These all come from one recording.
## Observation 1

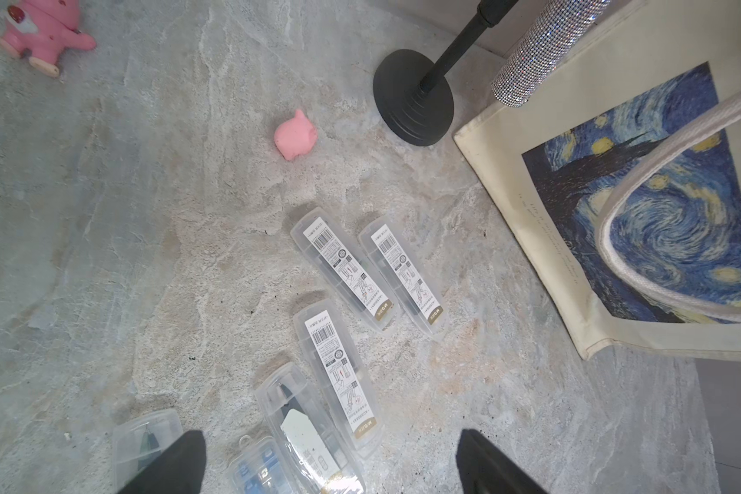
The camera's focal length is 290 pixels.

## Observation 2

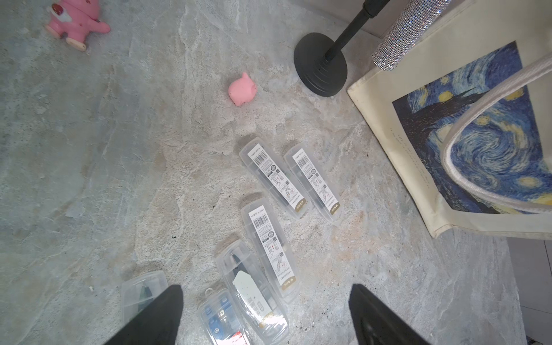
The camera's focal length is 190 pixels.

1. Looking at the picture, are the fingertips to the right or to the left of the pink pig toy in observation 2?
right
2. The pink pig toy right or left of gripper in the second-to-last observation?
left
